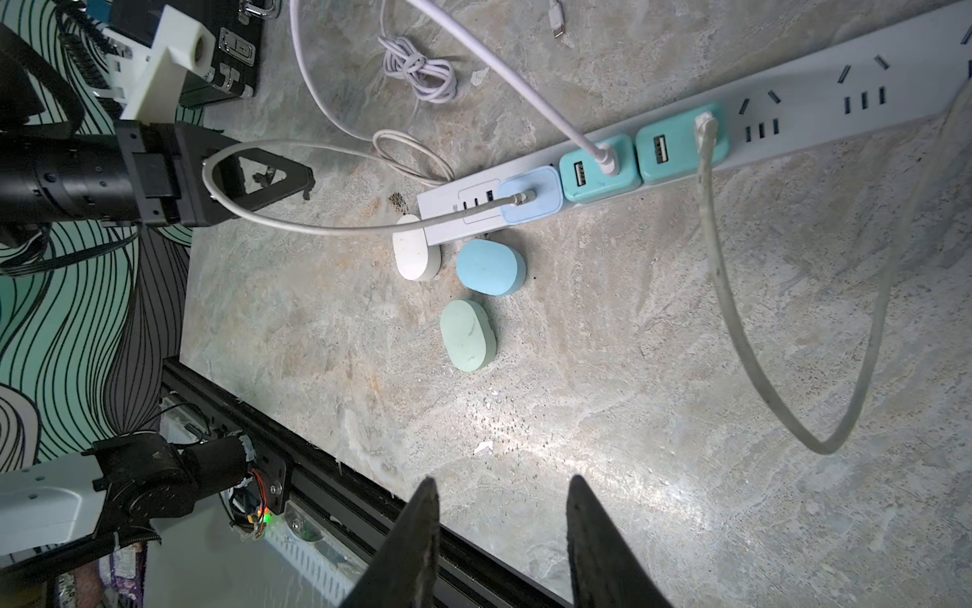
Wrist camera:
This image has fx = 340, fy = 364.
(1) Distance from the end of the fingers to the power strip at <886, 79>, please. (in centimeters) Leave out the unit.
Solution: 26.2
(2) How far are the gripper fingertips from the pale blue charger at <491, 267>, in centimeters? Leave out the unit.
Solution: 19.7
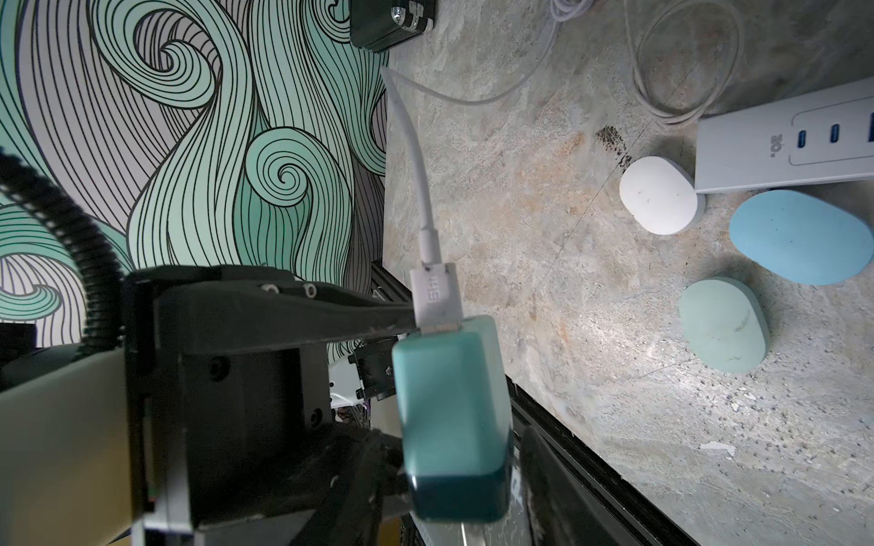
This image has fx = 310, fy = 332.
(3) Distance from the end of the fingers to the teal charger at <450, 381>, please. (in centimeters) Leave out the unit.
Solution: 3.1
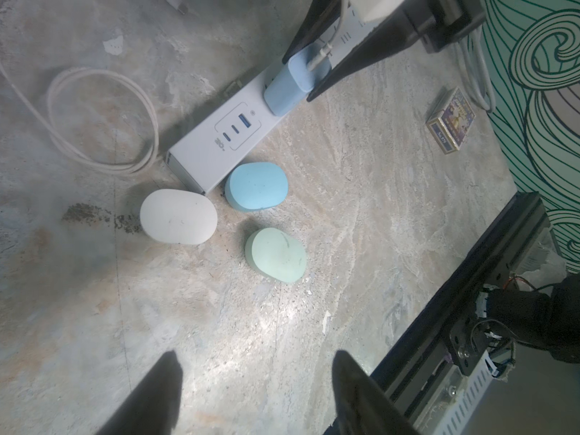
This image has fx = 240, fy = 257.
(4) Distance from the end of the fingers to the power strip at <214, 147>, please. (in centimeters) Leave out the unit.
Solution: 15.6
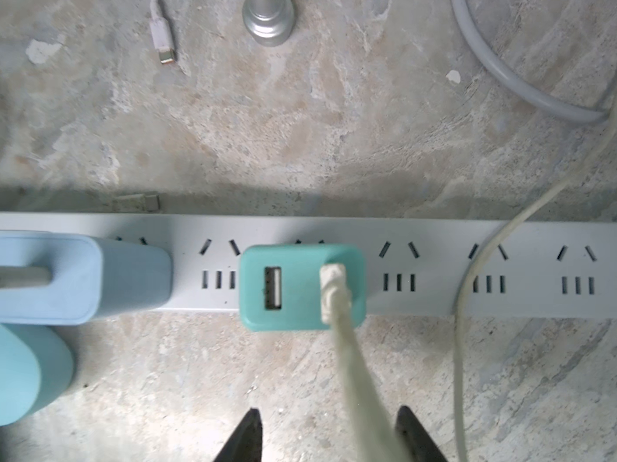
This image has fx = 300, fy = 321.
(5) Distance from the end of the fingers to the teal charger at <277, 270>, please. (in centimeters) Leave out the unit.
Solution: 4.8
